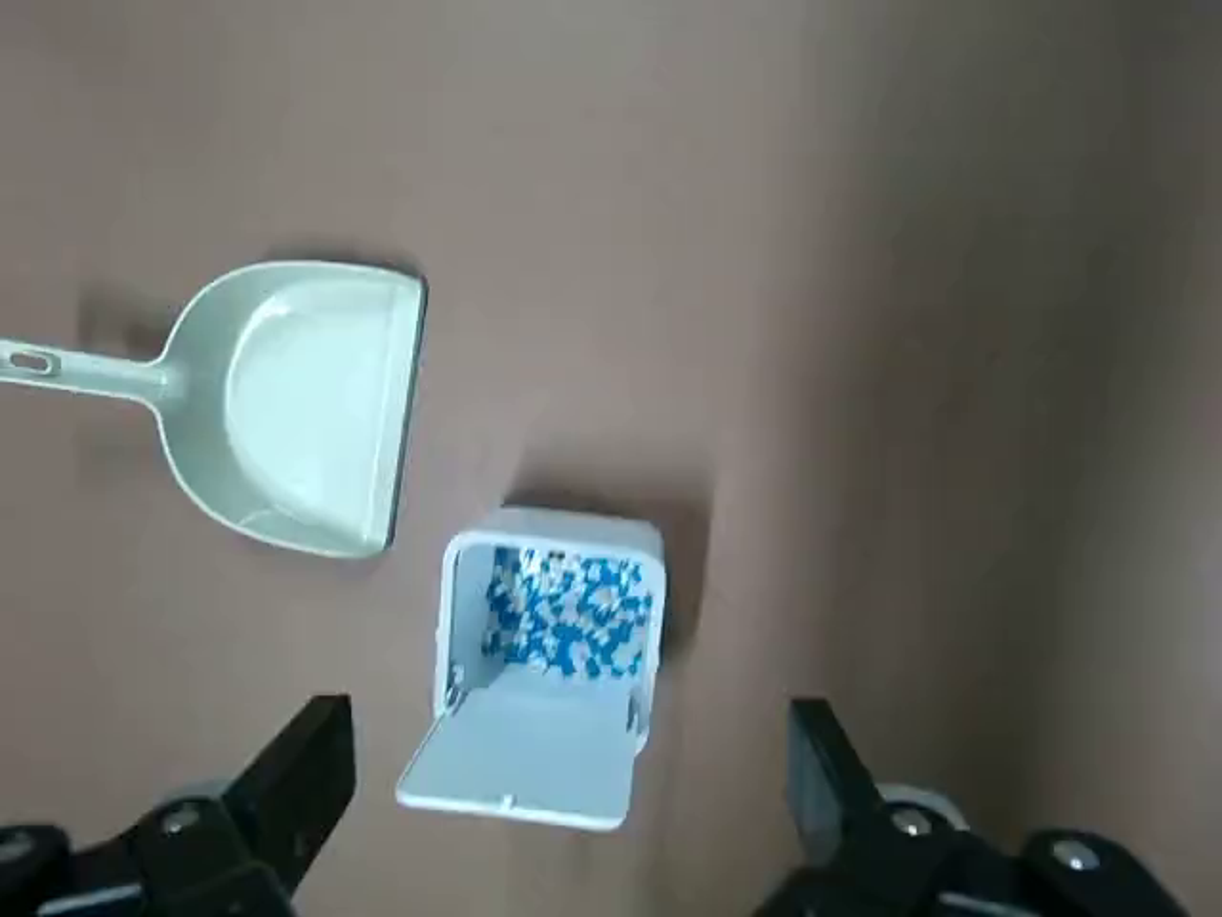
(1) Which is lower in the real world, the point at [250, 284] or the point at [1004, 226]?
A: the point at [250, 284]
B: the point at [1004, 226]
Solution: B
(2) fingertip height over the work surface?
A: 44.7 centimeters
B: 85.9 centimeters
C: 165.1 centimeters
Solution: A
